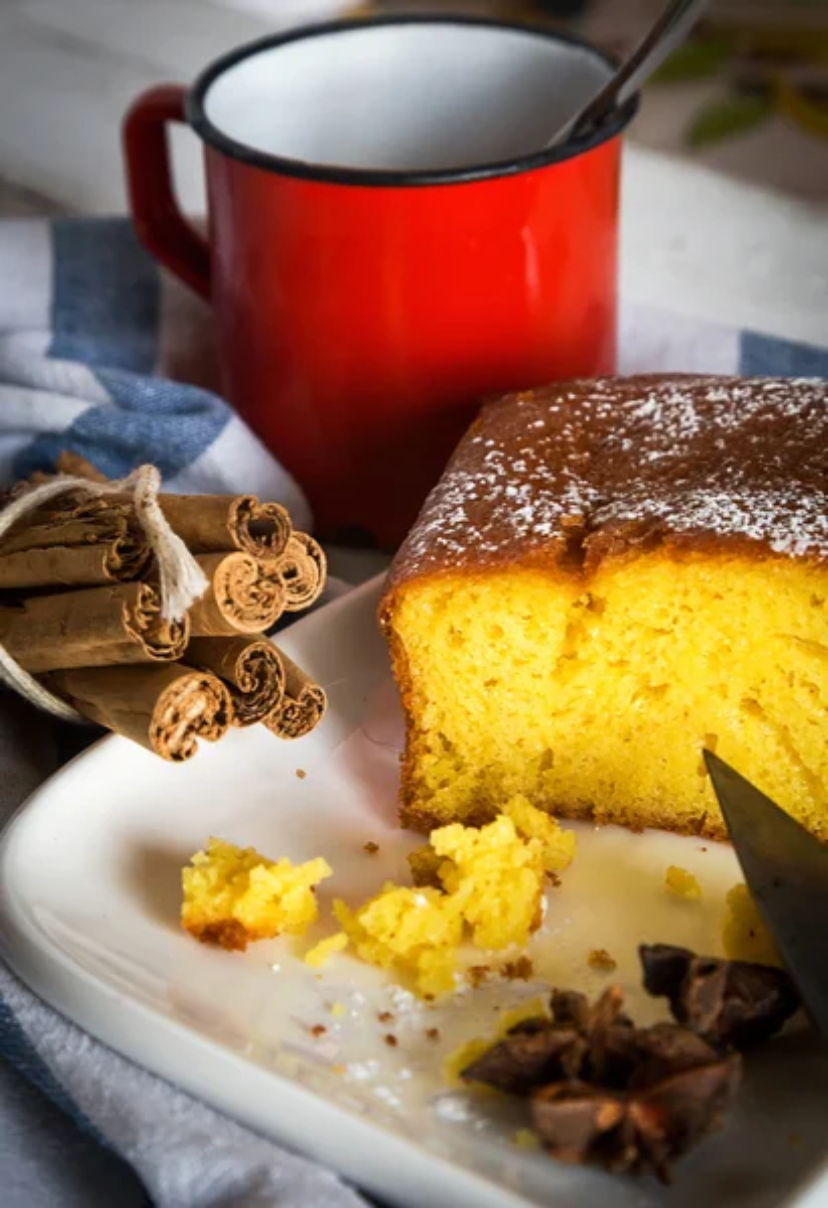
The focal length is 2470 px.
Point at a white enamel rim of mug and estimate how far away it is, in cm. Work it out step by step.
Pixel: (401, 99)
Endpoints: (188, 107), (635, 99)
Span in pixels = √((635 − 188)² + (107 − 99)²) = 447 px
Physical span ≈ 8.4 cm
Depth = focal length × physical span / span in pixels = 2470 × 8.4 / 447 = 46.4 cm
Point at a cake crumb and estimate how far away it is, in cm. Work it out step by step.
Pixel: (462, 898)
Endpoints: (369, 963), (561, 828)
Span in pixels = √((561 − 369)² + (963 − 828)²) = 235 px
Physical span ≈ 3.3 cm
Depth = focal length × physical span / span in pixels = 2470 × 3.3 / 235 = 34.7 cm
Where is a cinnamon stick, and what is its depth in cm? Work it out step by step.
Pixel: (150, 703)
Endpoints: (45, 681), (228, 721)
Span in pixels = √((228 − 45)² + (721 − 681)²) = 187 px
Physical span ≈ 2.8 cm
Depth = focal length × physical span / span in pixels = 2470 × 2.8 / 187 = 37.0 cm
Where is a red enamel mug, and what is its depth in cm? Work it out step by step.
Pixel: (387, 238)
Endpoints: (327, 536), (436, 17)
Span in pixels = √((436 − 327)² + (536 − 17)²) = 530 px
Physical span ≈ 9.4 cm
Depth = focal length × physical span / span in pixels = 2470 × 9.4 / 530 = 43.8 cm
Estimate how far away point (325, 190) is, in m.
0.417
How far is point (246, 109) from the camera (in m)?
0.458
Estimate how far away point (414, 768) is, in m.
0.379
